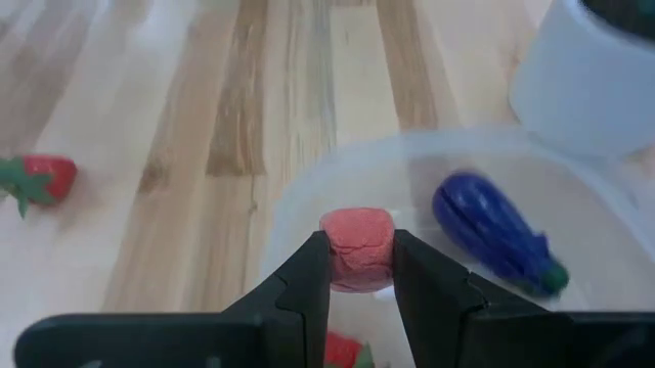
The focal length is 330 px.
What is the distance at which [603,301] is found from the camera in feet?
0.536

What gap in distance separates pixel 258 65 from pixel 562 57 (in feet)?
0.688

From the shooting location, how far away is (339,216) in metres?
0.108

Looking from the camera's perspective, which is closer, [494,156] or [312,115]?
[494,156]

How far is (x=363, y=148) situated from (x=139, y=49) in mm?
225

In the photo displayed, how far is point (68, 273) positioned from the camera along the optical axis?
18.7 centimetres

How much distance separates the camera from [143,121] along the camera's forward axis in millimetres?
246

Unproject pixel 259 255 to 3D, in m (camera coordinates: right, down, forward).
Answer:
(-0.039, 0.039, 0.188)

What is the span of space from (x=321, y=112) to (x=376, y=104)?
0.040m

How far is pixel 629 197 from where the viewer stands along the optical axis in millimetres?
194

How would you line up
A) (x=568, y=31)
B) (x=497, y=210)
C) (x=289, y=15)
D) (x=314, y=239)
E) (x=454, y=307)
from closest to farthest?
(x=454, y=307)
(x=314, y=239)
(x=497, y=210)
(x=568, y=31)
(x=289, y=15)

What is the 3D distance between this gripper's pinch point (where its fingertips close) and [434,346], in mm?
43

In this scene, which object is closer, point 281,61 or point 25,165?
point 25,165

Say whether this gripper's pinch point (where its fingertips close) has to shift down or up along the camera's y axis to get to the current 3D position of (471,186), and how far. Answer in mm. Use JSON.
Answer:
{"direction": "up", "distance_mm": 19}

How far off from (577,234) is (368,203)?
11.7cm

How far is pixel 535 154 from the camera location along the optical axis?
0.213 m

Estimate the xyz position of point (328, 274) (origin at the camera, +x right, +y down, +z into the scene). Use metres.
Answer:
(0.000, 0.024, 0.089)

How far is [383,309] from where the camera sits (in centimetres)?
16.6

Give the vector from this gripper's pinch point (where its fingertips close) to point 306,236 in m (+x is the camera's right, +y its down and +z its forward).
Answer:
(-0.024, 0.010, 0.083)

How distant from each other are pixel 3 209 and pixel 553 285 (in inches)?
12.51

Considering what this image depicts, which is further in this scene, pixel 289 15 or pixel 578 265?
pixel 289 15

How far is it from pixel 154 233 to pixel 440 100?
0.212 metres

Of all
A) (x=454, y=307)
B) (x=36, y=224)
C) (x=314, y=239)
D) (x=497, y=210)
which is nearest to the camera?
(x=454, y=307)

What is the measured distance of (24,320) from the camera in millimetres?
175

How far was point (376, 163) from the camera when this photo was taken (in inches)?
8.51

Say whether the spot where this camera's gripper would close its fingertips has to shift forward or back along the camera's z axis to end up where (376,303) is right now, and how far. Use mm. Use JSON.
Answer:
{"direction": "forward", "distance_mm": 59}

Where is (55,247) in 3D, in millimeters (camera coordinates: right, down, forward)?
(-163, 36, 196)
